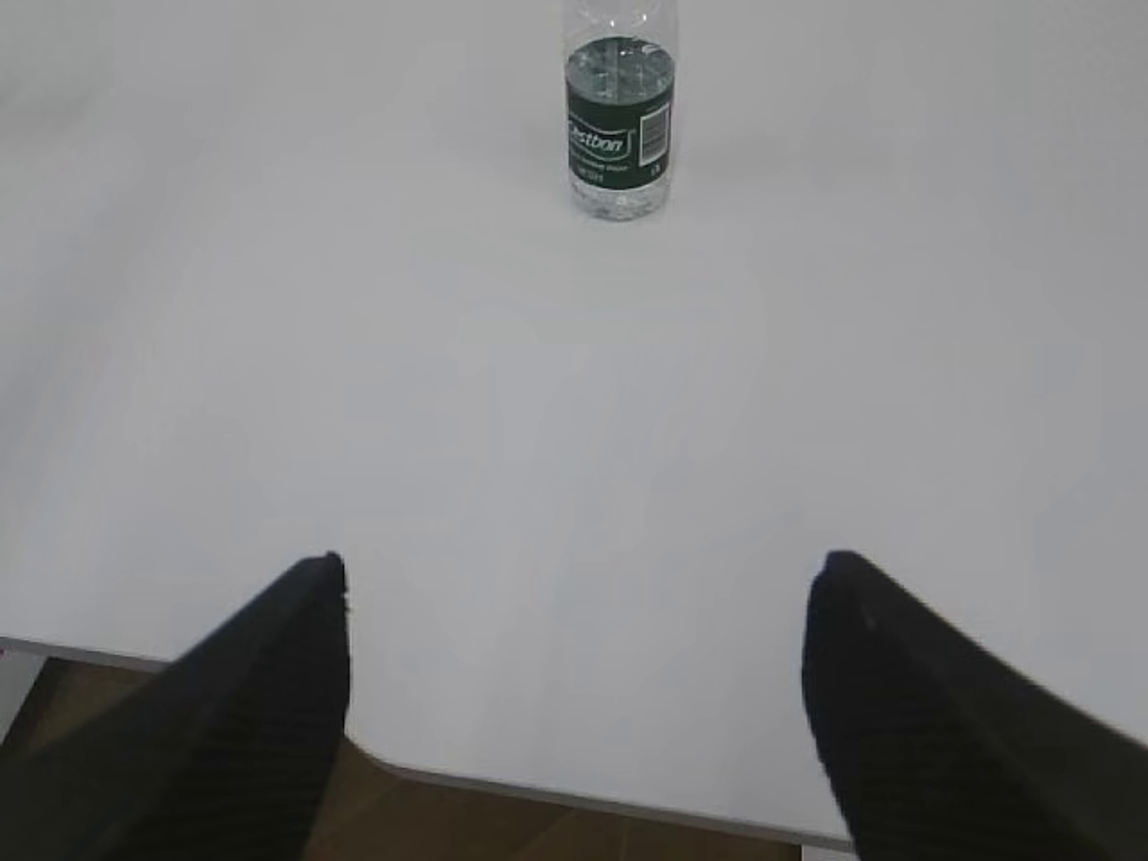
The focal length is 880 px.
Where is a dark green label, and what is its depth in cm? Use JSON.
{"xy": [619, 142], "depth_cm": 46.3}
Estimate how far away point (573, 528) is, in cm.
38.5
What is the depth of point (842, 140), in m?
0.545
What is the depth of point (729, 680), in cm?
34.2
